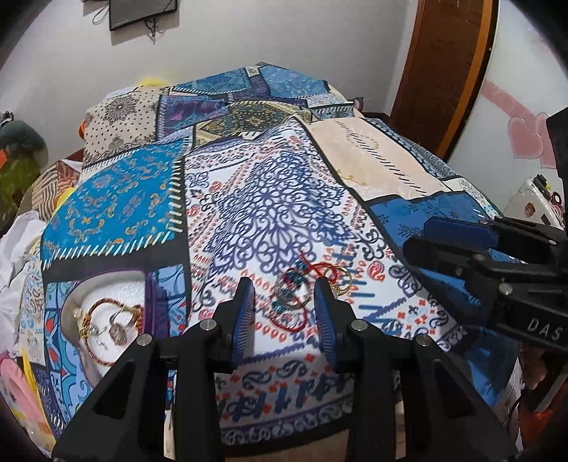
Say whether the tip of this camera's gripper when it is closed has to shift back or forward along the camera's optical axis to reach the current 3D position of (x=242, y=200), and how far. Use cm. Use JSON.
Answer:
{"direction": "forward", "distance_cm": 5.1}

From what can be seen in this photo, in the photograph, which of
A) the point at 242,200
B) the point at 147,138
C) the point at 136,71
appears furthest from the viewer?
the point at 136,71

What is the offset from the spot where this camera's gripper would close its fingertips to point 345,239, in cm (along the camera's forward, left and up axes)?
(2.0, -4.3, 2.7)

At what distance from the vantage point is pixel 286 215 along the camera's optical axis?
0.159 meters

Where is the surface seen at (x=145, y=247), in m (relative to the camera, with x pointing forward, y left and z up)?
(0.182, 0.136, -0.018)

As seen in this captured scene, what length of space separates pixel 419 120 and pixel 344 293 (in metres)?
2.044

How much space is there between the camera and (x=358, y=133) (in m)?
0.325

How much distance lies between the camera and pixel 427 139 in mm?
1464

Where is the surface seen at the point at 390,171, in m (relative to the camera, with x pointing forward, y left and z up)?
(0.250, -0.135, 0.074)

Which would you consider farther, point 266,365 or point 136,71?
point 136,71

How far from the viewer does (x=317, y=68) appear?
130.6cm

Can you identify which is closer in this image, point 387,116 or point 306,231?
point 306,231

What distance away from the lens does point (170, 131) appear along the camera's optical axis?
1.458 ft

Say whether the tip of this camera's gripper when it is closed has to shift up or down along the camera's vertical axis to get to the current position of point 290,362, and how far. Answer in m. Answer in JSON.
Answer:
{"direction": "down", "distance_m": 0.033}

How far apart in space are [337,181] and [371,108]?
2.146 meters

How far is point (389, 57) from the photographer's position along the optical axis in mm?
1352

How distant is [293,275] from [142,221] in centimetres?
17.3

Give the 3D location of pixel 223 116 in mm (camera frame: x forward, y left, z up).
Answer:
(386, 124, 227)

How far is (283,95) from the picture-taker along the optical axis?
1.807 ft

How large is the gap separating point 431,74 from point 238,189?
1988mm

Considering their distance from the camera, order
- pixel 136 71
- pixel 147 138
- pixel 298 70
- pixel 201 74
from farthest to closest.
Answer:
pixel 298 70 → pixel 201 74 → pixel 136 71 → pixel 147 138

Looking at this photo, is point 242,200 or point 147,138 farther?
point 147,138

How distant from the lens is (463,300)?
98 mm

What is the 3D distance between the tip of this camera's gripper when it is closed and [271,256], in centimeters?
2.1

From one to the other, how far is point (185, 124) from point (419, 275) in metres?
0.573

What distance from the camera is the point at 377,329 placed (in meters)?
0.072

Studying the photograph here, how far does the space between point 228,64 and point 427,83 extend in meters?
1.573
